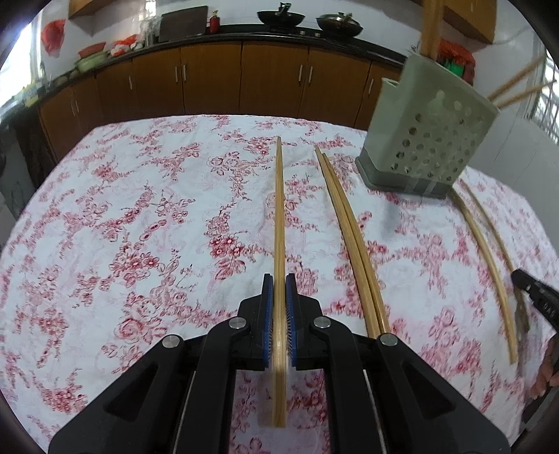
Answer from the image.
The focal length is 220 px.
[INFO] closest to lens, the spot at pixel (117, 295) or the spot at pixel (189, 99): the spot at pixel (117, 295)
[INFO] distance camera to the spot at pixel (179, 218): 0.154m
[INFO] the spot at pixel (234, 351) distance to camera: 0.065m
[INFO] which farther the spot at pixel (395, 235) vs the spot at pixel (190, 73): the spot at pixel (190, 73)
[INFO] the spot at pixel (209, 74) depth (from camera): 0.987m
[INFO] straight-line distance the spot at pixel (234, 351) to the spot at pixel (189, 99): 1.450m
